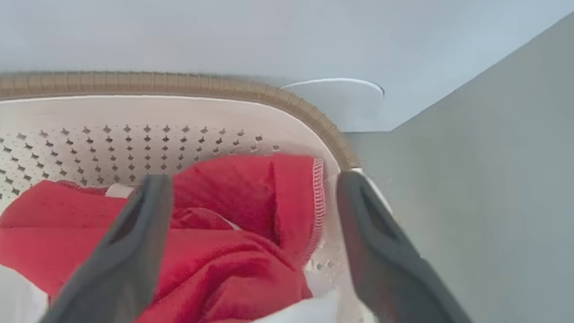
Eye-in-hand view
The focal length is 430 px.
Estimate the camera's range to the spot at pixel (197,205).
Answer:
27.3 cm
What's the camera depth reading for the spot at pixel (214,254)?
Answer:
21.7 cm
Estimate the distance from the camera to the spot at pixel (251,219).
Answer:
27.4 cm
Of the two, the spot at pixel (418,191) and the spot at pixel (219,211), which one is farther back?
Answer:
The spot at pixel (418,191)
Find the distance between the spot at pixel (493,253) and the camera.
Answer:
48.0 cm
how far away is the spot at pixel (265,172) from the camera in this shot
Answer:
27.7 cm
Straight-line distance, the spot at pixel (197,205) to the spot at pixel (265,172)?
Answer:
4.9 cm
